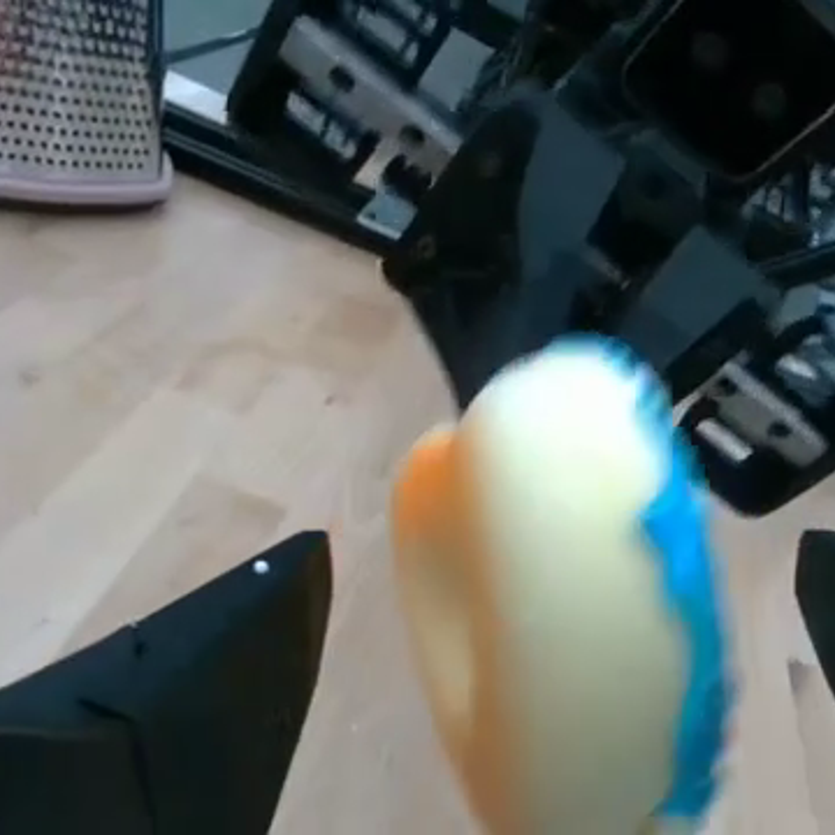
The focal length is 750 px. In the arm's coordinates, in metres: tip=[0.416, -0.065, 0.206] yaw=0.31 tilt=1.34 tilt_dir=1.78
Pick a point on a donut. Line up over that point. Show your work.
Donut: pixel (557, 606)
Spot straight below the gripper: (562, 556)
Gap right in the image ≈ -0.005 m
Gap up in the image ≈ -0.016 m
Image right, in the arm's axes = (cos(yaw), sin(yaw)) = (cos(0.31), sin(0.31)) = (0.952, 0.305)
Image up, in the arm's axes = (-sin(yaw), cos(yaw)) = (-0.305, 0.952)
Move = gap right · image right + gap up · image up = -0.005 · (0.952, 0.305) + (-0.016) · (-0.305, 0.952) = (0.000, -0.017) m
Goal = tip + move = (0.416, -0.065) + (0.000, -0.017) = (0.416, -0.082) m
Distance to move = √(0.000² + (-0.017)²) = 0.017 m
Lined up to begin with (within 0.02 m)? 0.017 < 0.02, so yes
